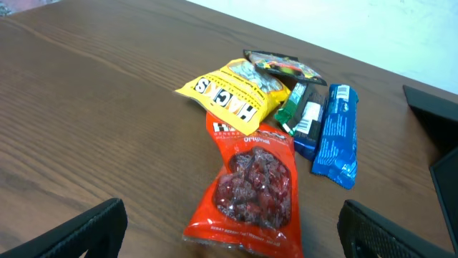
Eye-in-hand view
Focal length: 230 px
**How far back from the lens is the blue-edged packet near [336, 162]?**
10.8 inches

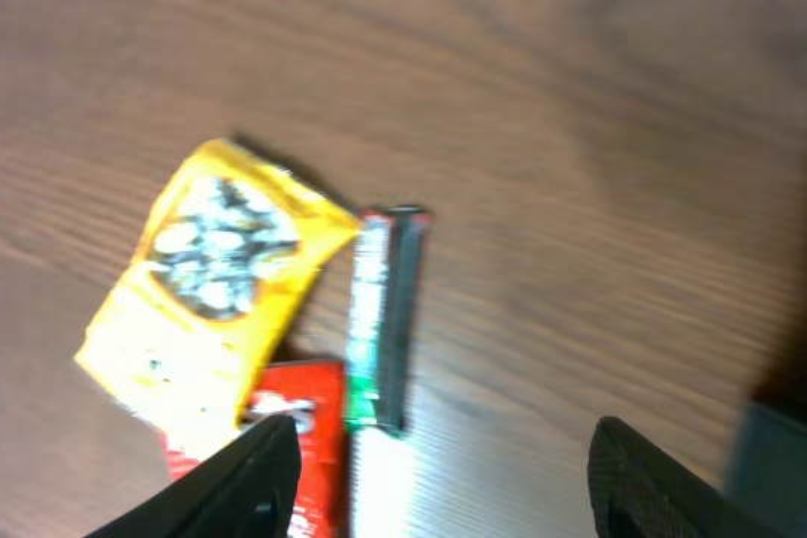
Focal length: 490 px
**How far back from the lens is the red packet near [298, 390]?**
11.3 inches

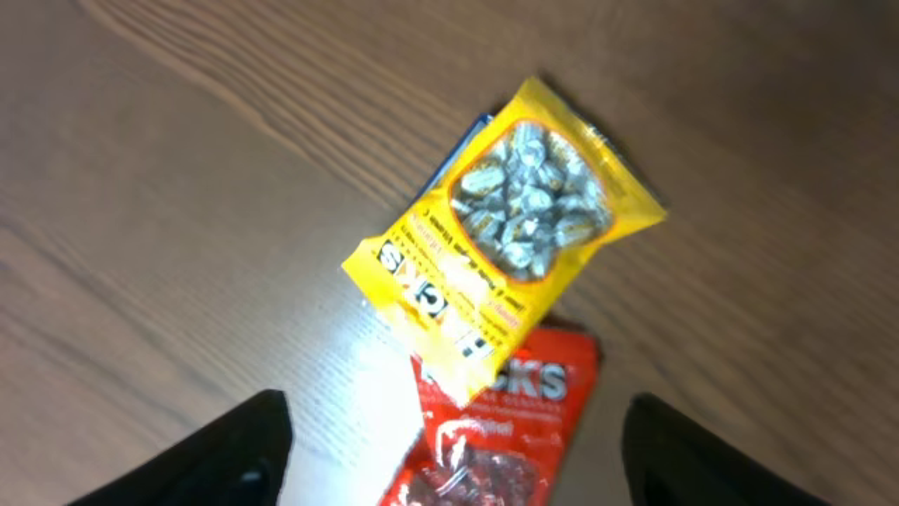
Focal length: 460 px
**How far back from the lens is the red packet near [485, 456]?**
10.6 inches

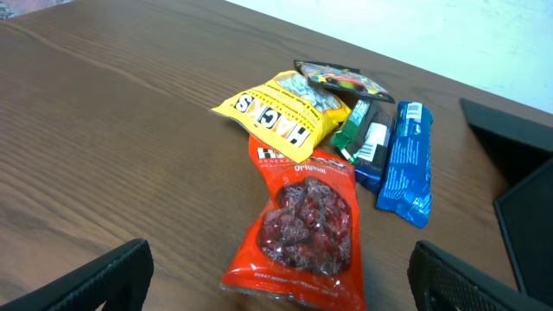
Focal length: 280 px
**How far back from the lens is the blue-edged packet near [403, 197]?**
10.8 inches

